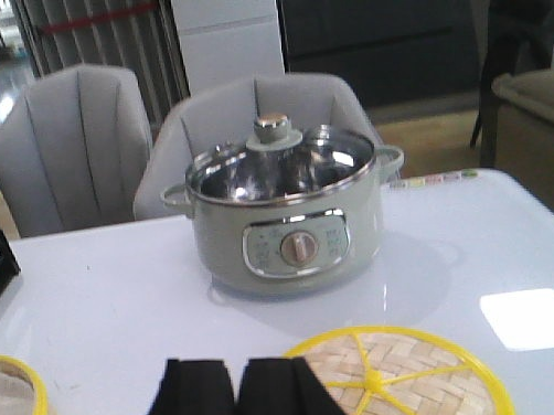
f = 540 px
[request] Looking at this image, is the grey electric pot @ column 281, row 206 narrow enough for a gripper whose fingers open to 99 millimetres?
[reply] no
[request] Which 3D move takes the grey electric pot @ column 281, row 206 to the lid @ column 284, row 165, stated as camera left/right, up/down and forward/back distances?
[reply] right: 9 millimetres, up: 56 millimetres, forward: 66 millimetres
